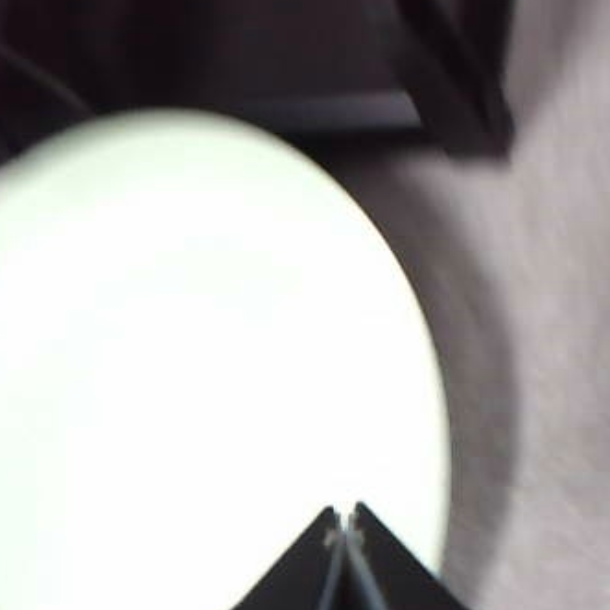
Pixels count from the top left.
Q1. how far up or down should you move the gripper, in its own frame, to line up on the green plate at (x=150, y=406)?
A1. down by 3.2 cm

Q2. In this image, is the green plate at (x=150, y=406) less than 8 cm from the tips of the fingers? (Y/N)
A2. N

